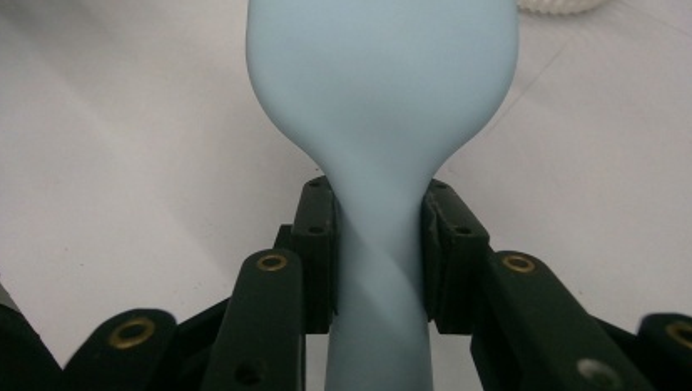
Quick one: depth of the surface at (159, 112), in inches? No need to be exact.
The camera is 8 inches from the surface at (159, 112).
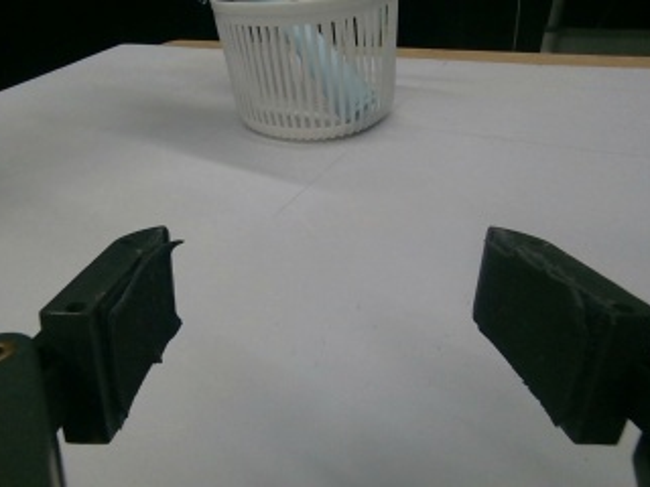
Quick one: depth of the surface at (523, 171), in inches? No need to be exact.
The camera is 10 inches from the surface at (523, 171).
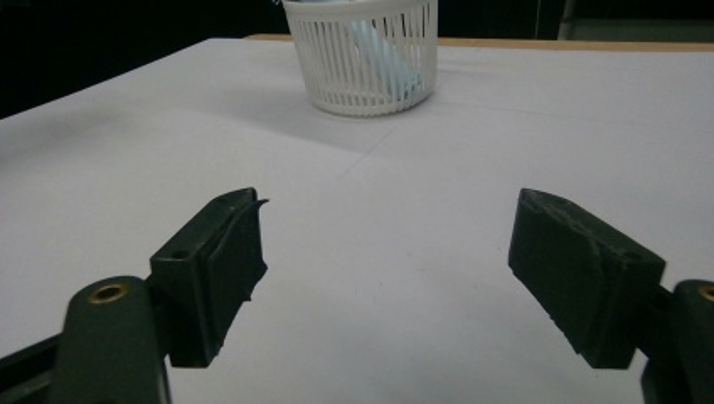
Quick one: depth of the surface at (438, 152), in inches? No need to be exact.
The camera is 10 inches from the surface at (438, 152).
